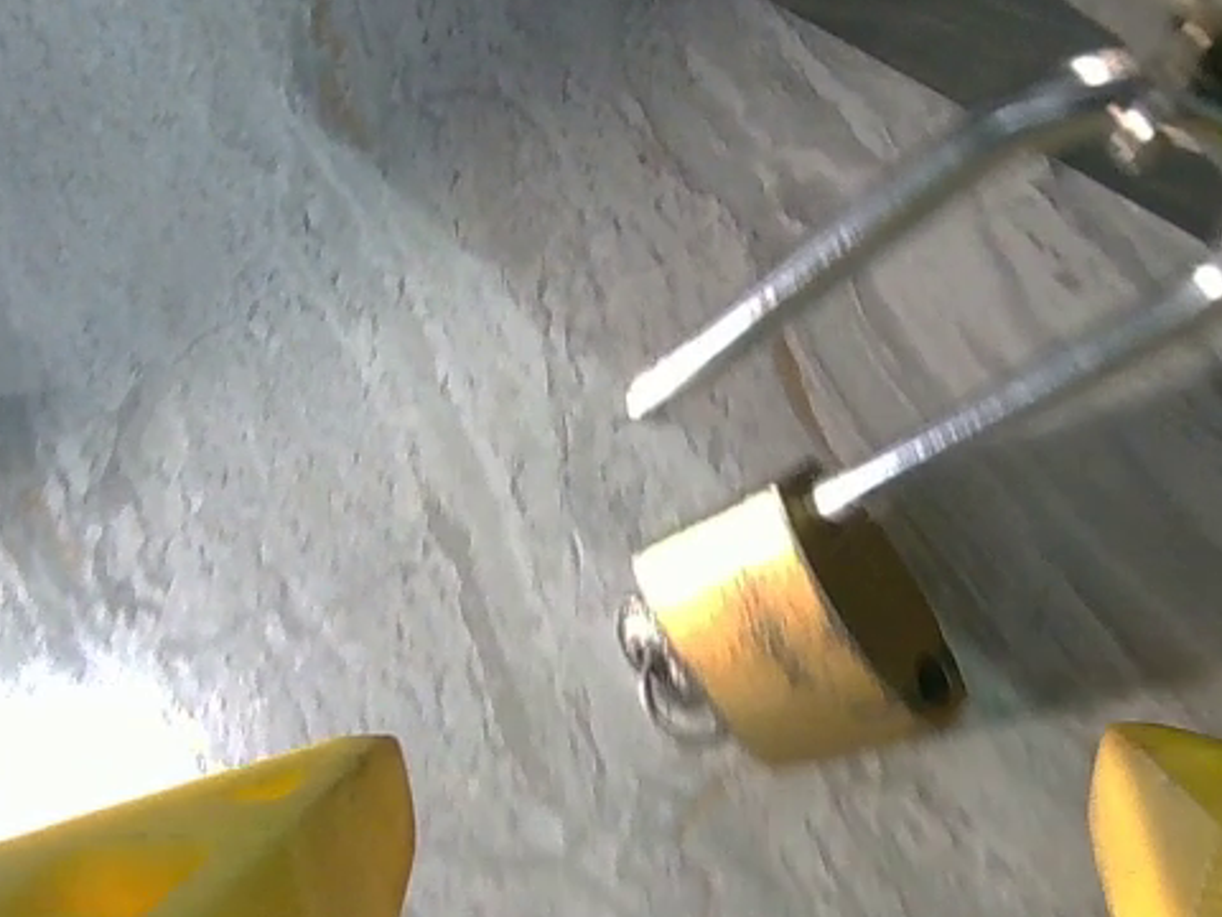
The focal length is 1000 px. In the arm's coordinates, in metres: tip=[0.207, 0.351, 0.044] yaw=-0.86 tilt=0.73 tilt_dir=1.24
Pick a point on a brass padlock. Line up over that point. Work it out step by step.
Brass padlock: pixel (793, 625)
Going straight down, the gripper lands at: (802, 757)
Gap right in the image ≈ 0.003 m
Gap up in the image ≈ 0.014 m
Image right, in the arm's axes = (cos(yaw), sin(yaw)) = (cos(-0.86), sin(-0.86)) = (0.652, -0.758)
Image up, in the arm's axes = (-sin(yaw), cos(yaw)) = (0.758, 0.652)
Move = gap right × image right + gap up × image up = 0.003 × (0.652, -0.758) + 0.014 × (0.758, 0.652) = (0.013, 0.007) m
Target = tip + move = (0.207, 0.351) + (0.013, 0.007) = (0.220, 0.358) m
Distance to move = √(0.013² + 0.007²) = 0.015 m
Lined up already (within 0.02 m)? 0.015 < 0.02, so yes
